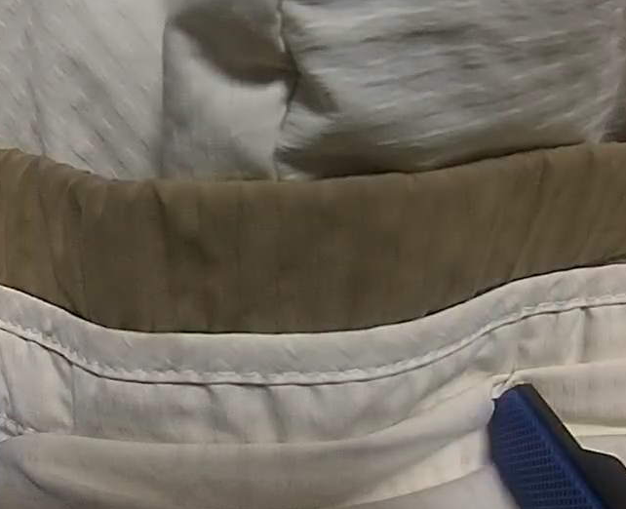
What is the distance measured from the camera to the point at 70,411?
0.356 feet

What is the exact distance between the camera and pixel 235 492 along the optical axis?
4.10 inches

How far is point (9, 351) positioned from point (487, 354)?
9.7 cm

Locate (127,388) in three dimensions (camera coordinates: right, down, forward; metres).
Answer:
(-0.035, 0.026, 0.109)

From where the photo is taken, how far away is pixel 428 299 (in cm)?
11.8

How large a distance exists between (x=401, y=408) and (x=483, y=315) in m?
0.025

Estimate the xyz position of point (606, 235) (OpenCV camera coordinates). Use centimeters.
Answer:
(6.5, -0.4, 12.1)

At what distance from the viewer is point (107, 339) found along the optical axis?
4.36 inches

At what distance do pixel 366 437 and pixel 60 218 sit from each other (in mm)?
74

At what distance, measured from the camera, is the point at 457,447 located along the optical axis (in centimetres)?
11.3

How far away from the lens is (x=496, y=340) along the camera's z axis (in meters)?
0.118

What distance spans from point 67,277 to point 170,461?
0.042 metres

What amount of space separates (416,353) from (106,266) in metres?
0.063

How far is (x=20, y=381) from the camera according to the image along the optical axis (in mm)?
107

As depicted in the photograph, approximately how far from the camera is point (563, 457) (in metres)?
0.090

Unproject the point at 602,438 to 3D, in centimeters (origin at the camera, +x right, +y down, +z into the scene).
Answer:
(6.3, 3.9, 11.4)

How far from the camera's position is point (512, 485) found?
0.105 meters
